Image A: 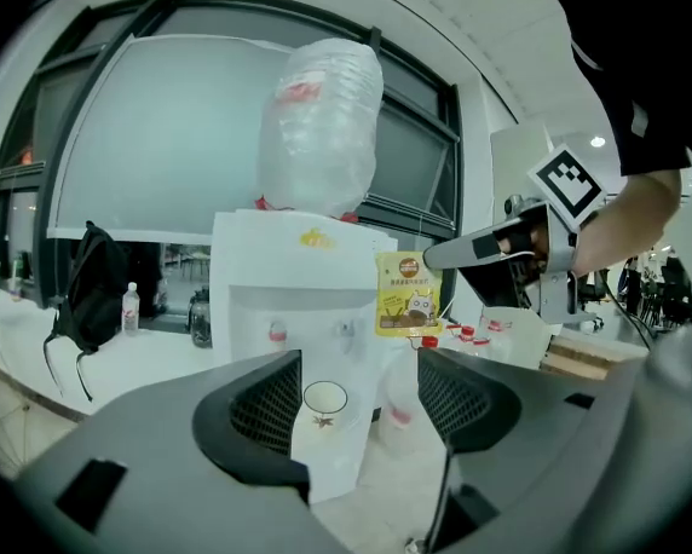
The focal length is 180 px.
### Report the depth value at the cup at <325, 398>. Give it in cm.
31.2cm

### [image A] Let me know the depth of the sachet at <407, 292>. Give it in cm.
20.6cm

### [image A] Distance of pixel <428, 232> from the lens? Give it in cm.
118.0cm

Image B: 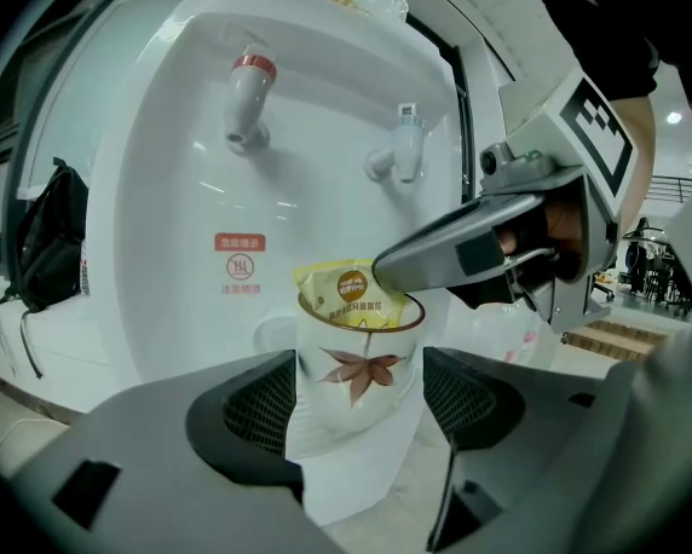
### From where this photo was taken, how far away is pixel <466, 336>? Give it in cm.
44.2cm

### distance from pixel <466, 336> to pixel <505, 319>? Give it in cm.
21.5cm

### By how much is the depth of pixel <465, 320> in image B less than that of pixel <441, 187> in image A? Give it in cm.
90.3cm

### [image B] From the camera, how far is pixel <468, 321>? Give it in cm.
44.8cm

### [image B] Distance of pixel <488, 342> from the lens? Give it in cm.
43.4cm

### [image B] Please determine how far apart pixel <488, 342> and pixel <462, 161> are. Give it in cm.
131.7cm

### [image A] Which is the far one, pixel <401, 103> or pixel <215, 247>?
pixel <401, 103>

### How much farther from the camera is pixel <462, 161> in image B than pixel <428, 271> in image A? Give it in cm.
85.1cm

